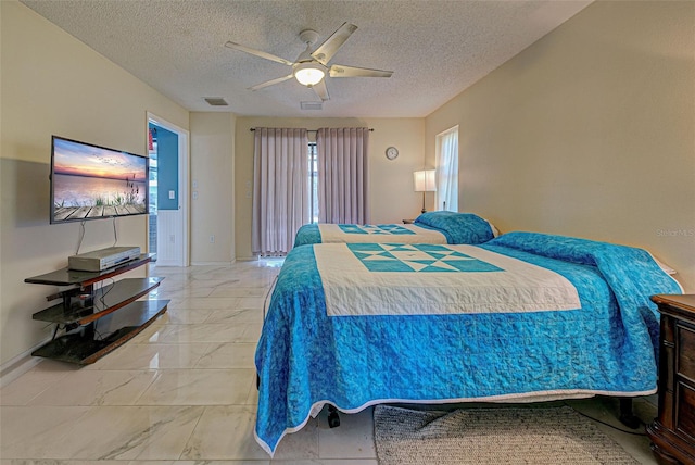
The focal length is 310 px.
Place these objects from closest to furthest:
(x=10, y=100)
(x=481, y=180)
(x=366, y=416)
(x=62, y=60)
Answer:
1. (x=366, y=416)
2. (x=10, y=100)
3. (x=62, y=60)
4. (x=481, y=180)

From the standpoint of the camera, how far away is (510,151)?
2.86 meters

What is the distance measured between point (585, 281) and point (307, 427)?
4.78 feet

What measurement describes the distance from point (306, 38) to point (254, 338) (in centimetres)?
239

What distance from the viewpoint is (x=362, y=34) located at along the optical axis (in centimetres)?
242

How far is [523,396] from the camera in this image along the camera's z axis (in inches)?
52.2

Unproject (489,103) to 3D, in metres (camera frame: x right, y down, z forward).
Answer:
(1.47, -1.34, 3.20)

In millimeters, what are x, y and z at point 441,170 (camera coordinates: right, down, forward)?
(1399, -930, 4582)

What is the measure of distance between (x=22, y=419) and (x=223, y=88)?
338 cm

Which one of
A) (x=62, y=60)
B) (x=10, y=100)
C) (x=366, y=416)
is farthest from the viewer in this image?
(x=62, y=60)

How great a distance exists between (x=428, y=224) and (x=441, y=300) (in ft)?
7.78

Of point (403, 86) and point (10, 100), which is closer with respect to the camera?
point (10, 100)

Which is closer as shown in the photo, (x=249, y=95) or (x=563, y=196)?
(x=563, y=196)

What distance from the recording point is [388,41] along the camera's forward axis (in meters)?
2.54

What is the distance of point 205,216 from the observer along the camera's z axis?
4793mm

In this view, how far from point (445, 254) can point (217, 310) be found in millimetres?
2193

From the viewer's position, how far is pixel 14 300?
198 centimetres

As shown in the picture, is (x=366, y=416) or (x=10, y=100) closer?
(x=366, y=416)

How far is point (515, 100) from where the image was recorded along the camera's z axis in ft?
9.15

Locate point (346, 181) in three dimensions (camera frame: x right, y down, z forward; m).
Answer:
(-0.01, -0.82, 5.01)

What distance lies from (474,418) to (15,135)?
10.5ft

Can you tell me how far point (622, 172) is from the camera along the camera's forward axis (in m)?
1.83

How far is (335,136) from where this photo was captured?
4961 mm
